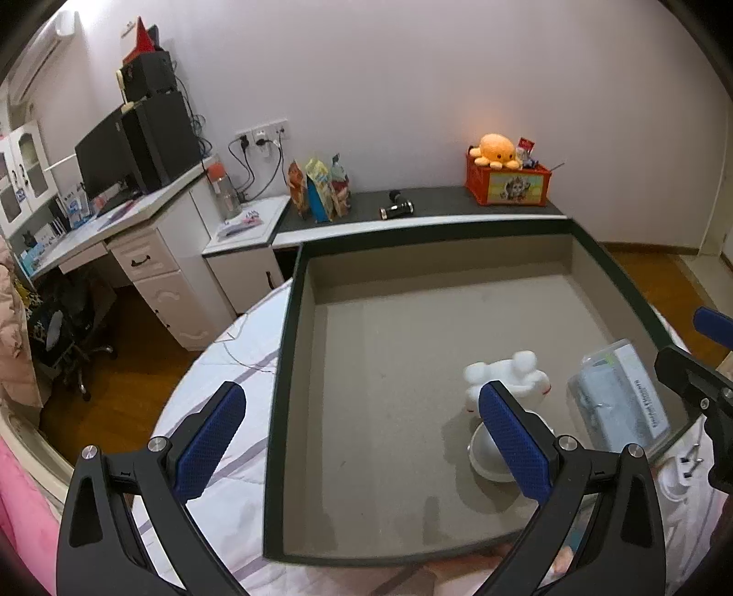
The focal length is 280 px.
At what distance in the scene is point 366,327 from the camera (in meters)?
0.235

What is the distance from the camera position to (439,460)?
0.151m

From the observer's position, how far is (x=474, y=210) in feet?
3.205

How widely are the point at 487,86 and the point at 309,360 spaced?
1252 millimetres

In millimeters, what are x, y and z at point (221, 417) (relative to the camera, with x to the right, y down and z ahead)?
(-49, 41, 85)

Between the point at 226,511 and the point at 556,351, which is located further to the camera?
the point at 556,351

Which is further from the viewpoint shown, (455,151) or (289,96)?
(455,151)

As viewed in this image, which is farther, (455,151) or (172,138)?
(455,151)

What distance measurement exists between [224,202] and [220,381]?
1112 mm

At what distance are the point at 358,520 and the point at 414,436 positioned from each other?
0.215 feet

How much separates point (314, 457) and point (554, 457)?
14.7 cm

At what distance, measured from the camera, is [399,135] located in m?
1.017

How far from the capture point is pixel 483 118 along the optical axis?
932 millimetres

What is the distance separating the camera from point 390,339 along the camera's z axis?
223 millimetres

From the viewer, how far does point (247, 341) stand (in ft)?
0.804

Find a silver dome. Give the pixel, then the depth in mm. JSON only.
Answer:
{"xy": [488, 453], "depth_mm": 123}

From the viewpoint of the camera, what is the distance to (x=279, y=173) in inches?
44.42

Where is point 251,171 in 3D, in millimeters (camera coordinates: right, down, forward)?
(-488, -588, 1113)

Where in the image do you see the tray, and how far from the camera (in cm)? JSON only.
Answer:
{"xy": [281, 366], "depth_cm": 15.7}

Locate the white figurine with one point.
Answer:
(506,375)
